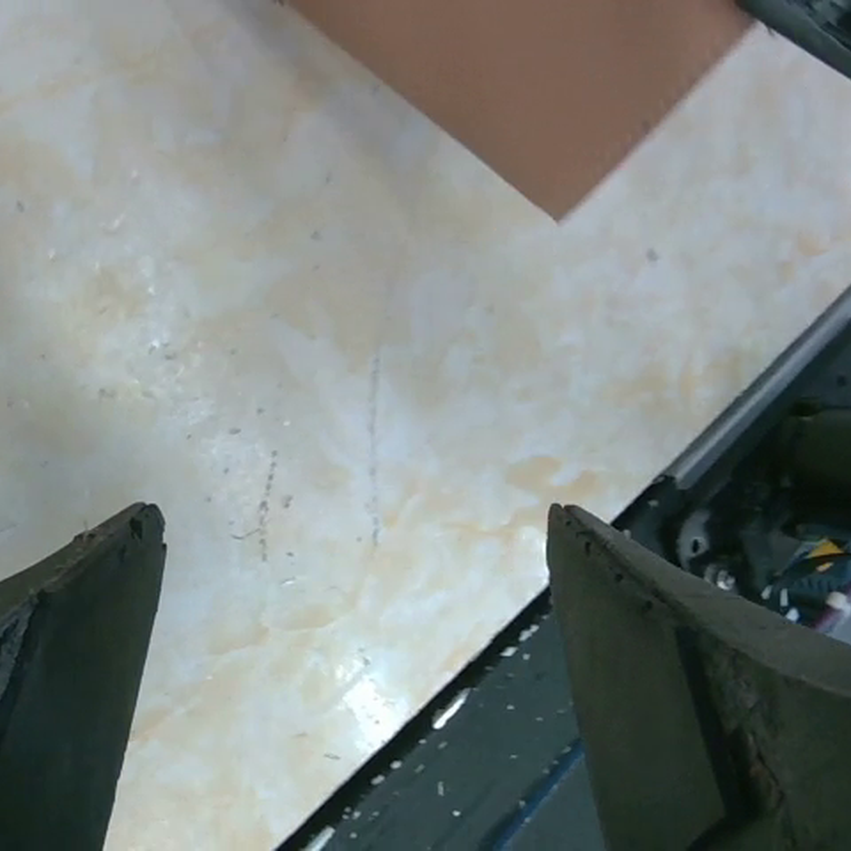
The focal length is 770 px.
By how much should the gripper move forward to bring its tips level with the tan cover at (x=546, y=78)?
7.6 cm
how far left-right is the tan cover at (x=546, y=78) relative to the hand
Right by 4.0 cm
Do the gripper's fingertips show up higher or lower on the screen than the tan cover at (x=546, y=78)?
Lower
